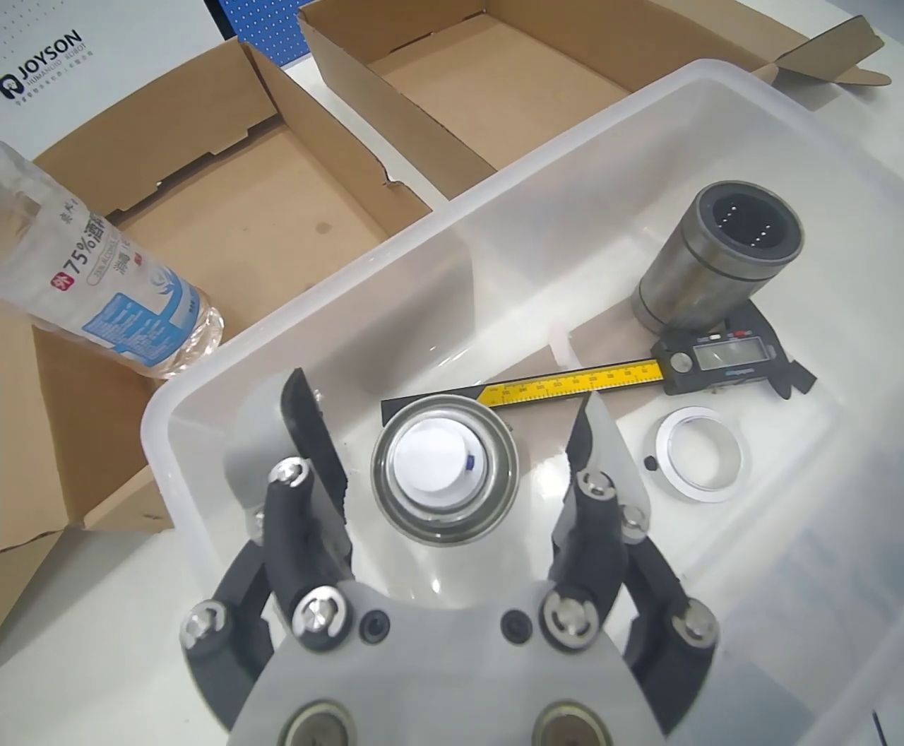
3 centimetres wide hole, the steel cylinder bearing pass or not no
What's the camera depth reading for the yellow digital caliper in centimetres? 19.0 centimetres
